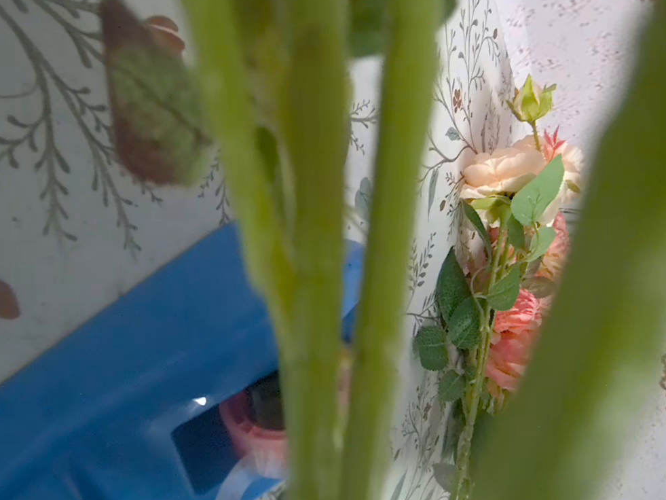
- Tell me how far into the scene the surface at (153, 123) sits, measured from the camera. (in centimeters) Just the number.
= 11.4
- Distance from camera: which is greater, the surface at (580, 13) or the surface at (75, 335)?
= surface at (580, 13)
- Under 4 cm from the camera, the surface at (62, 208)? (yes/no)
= No.
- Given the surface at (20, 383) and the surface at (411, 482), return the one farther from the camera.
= surface at (411, 482)
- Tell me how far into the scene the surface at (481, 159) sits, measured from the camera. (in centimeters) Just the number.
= 32.8
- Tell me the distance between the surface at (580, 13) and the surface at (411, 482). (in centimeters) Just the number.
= 37.8
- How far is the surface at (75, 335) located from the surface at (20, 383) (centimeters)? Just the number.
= 1.4
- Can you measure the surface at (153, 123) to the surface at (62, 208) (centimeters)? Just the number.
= 3.0
